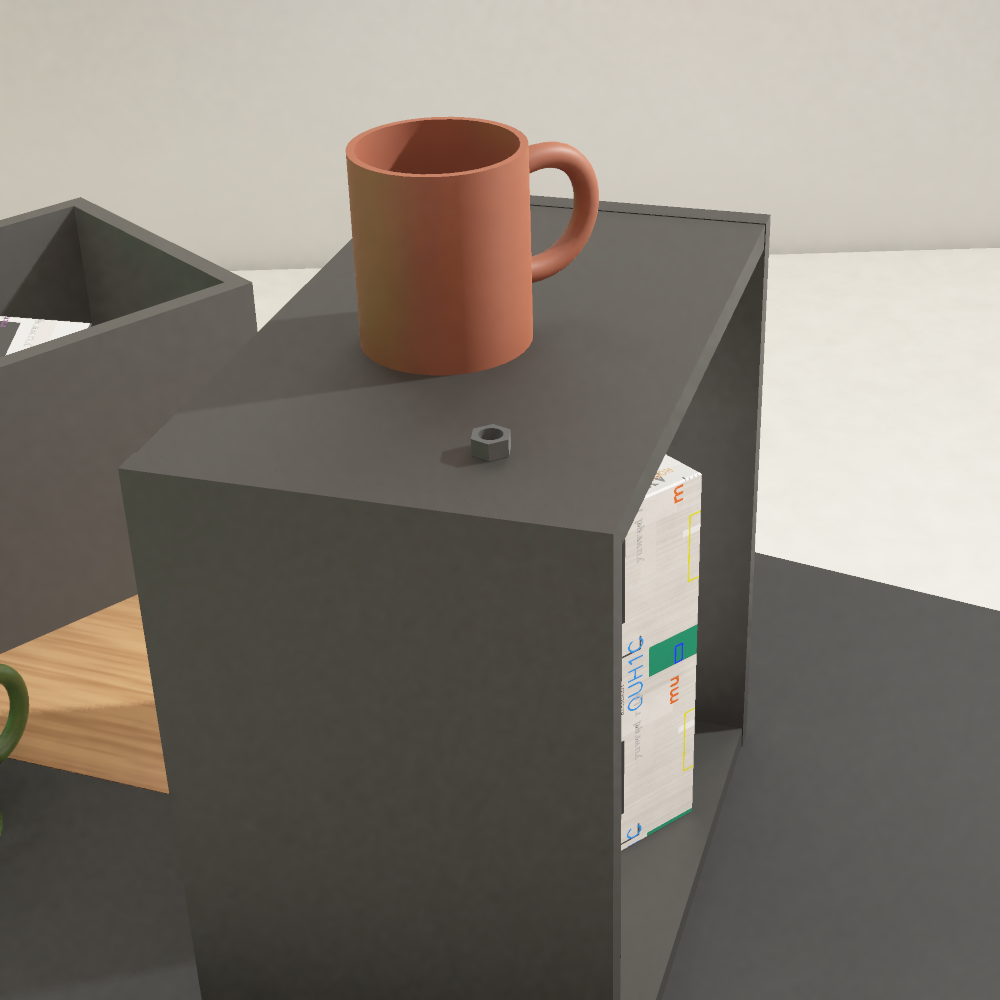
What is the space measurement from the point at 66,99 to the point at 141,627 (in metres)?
2.92

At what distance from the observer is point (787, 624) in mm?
1021

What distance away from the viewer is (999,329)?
353.2 centimetres

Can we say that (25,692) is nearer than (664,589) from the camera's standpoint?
No

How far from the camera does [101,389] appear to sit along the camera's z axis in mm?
999

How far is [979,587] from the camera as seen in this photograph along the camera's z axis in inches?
107.64

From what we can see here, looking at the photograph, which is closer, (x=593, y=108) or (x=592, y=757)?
(x=592, y=757)

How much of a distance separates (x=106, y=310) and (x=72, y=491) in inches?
8.11

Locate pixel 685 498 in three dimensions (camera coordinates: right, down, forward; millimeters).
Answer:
(80, -1, 771)

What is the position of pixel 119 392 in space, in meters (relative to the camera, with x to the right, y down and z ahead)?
(-0.214, -0.060, 1.008)

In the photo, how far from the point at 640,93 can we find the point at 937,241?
0.73 meters

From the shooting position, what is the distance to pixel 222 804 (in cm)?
67.2

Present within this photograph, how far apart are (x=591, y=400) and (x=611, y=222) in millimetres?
174

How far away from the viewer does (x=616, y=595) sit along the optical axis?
1.890 ft

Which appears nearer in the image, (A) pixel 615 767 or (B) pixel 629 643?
(A) pixel 615 767

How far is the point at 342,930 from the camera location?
686 millimetres

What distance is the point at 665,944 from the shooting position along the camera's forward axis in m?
0.79
